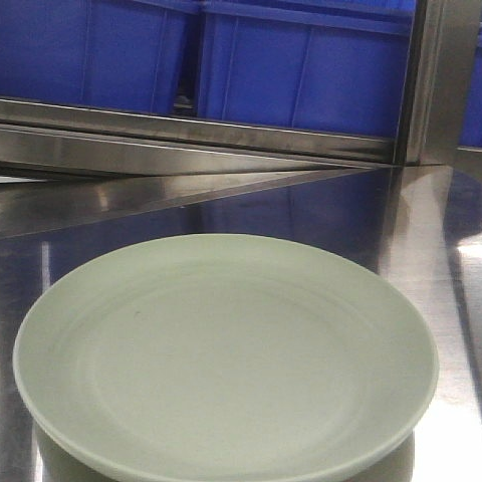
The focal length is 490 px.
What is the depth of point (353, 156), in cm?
68.9
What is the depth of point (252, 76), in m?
0.672
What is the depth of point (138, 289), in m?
0.357
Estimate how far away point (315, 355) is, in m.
0.286
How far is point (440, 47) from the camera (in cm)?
59.7
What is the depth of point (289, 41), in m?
0.660
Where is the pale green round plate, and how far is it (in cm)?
(194, 356), 28.6 cm
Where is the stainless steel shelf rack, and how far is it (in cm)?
(42, 185), 66.8 cm
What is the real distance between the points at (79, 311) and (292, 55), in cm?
49.5
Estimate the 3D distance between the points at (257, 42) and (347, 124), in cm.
17.3
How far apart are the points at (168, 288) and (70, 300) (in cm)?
7.3
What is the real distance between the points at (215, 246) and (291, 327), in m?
0.097
